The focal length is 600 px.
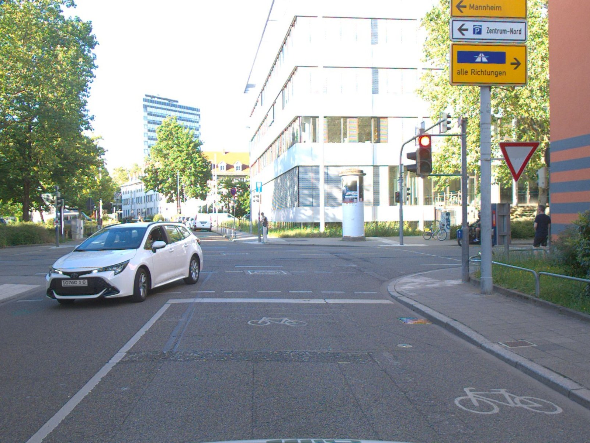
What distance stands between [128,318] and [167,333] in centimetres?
157

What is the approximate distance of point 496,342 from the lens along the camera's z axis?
7.56 metres

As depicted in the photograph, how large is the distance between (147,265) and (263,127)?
6357 cm

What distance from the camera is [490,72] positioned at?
11237 millimetres

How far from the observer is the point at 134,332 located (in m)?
8.19

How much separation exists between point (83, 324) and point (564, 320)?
7064 mm

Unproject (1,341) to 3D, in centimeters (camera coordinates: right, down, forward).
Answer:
(-396, 154, 796)

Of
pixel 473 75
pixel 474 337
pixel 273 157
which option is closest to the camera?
pixel 474 337

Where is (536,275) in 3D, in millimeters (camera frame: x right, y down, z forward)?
(4705, 997, 11723)

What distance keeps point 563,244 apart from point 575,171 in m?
5.58

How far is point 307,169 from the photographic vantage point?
47233 mm

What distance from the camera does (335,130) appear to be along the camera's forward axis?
52.5m

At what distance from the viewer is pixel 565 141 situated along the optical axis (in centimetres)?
1682

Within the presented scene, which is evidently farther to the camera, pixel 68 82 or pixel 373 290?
pixel 68 82

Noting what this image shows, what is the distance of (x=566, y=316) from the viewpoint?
8.79 metres

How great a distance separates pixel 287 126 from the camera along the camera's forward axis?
173ft

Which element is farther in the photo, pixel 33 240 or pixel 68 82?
pixel 33 240

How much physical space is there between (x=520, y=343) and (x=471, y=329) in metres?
1.02

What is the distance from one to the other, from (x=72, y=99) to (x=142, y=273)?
2443 cm

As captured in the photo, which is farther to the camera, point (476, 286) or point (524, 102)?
point (524, 102)

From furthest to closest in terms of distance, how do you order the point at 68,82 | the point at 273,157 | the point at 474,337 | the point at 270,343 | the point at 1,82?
the point at 273,157 > the point at 68,82 > the point at 1,82 > the point at 474,337 > the point at 270,343

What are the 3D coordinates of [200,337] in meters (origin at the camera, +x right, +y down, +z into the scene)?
(-1.23, 1.43, 7.71)

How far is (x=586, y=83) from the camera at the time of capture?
15.9 m
